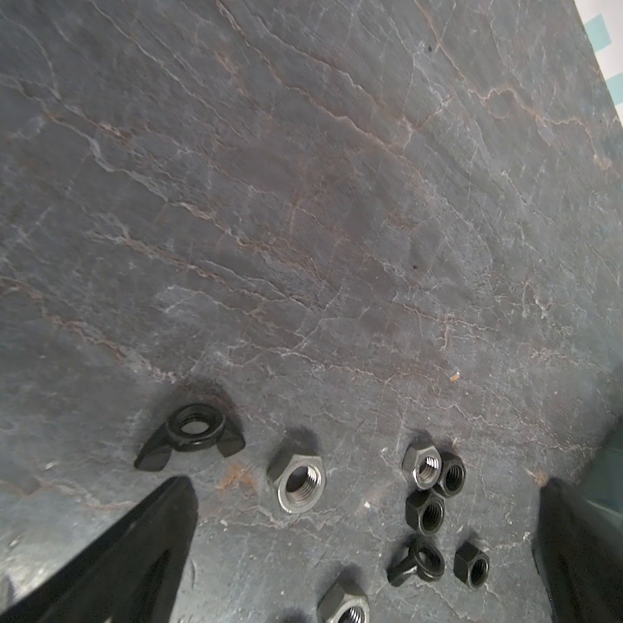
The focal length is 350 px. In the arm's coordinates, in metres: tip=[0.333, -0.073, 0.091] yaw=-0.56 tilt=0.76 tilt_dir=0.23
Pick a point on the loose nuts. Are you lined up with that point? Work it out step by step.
Loose nuts: pixel (295, 482)
Where the gripper would land, going straight down: (266, 426)
Offset right in the image ≈ 0.013 m
Offset up in the image ≈ -0.026 m
Image right, in the arm's axes = (cos(yaw), sin(yaw)) = (cos(-0.56), sin(-0.56)) = (0.847, -0.531)
Image up, in the arm's axes = (-sin(yaw), cos(yaw)) = (0.531, 0.847)
Move = offset right · image right + offset up · image up = 0.013 · (0.847, -0.531) + (-0.026) · (0.531, 0.847) = (-0.003, -0.029) m
Goal = tip + move = (0.333, -0.073) + (-0.003, -0.029) = (0.330, -0.102) m
Length of the move = √((-0.003)² + (-0.029)²) = 0.029 m
Lined up (within 0.02 m)? 0.029 ≥ 0.02, so no
